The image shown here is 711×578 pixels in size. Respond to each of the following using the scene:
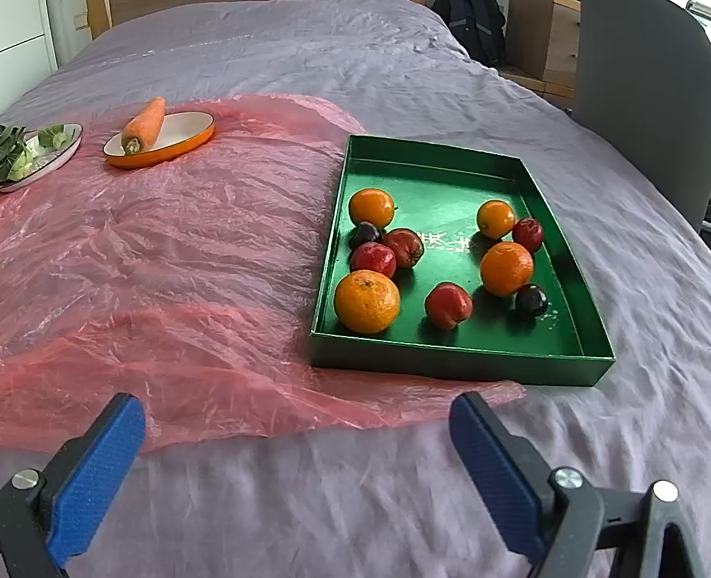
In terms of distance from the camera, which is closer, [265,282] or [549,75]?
[265,282]

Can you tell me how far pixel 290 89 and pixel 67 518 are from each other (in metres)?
0.742

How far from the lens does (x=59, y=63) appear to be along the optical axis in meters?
1.327

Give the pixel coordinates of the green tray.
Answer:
(456, 355)

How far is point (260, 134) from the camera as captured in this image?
1.602 feet

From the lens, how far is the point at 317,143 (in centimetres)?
46.6

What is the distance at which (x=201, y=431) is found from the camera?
201 millimetres

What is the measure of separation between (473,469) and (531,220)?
1.004 feet

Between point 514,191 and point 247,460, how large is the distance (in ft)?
1.338

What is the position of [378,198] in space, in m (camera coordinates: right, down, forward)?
(0.021, -0.079, 0.340)

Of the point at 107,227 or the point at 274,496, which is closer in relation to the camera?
the point at 274,496

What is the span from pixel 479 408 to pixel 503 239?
0.299 m

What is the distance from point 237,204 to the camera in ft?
1.176

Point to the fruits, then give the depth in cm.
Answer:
(404, 248), 31.1 cm

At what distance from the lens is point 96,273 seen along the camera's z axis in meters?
0.286

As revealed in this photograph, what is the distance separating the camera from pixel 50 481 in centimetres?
5.7

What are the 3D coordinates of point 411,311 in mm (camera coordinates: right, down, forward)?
(42, 17, 291)

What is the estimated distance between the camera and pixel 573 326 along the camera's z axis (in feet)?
0.965

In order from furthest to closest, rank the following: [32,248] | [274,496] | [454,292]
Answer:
[32,248] → [454,292] → [274,496]
